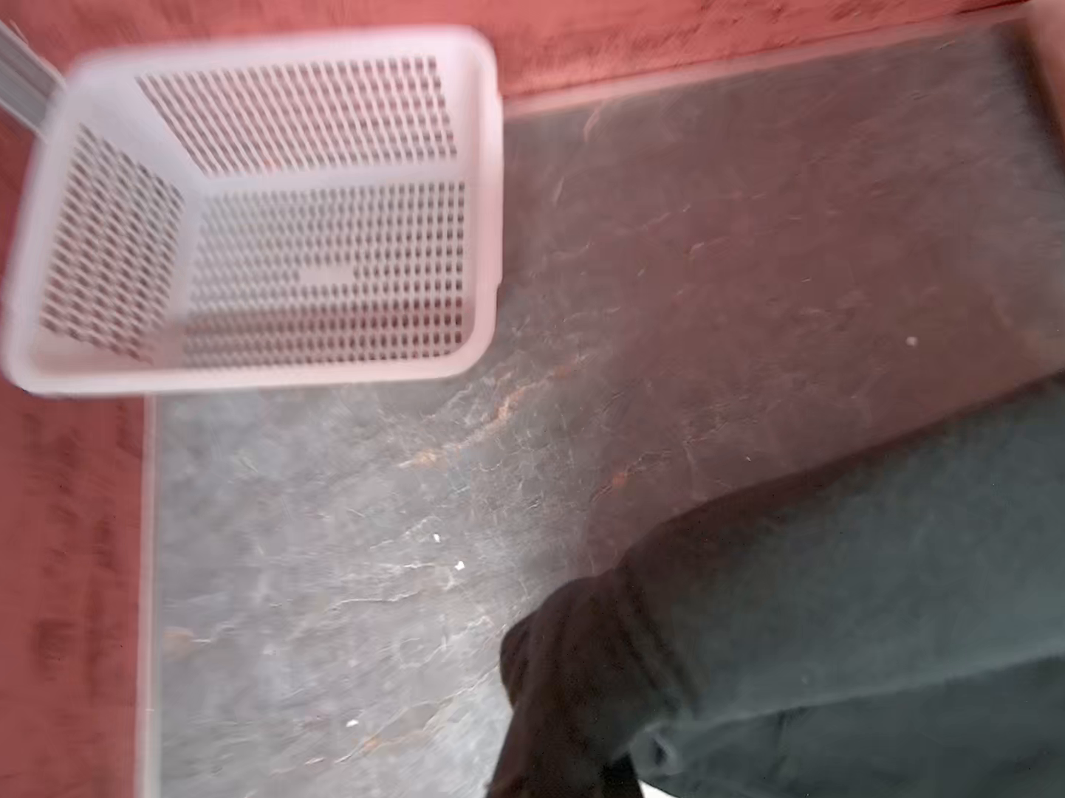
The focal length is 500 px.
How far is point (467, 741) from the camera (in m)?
0.380
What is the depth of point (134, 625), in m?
0.450
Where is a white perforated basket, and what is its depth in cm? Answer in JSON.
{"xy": [262, 210], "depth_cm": 48.2}
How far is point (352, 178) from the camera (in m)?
0.479
